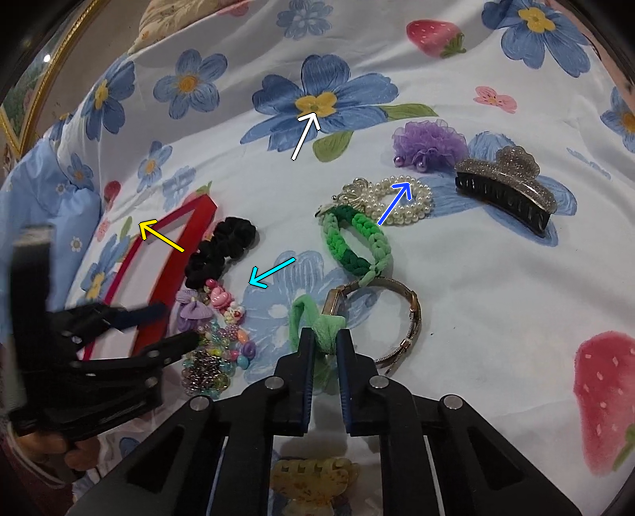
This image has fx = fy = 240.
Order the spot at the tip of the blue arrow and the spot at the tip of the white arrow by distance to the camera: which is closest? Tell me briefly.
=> The spot at the tip of the blue arrow is nearer the lens.
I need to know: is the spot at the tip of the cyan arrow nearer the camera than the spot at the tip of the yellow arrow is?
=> yes
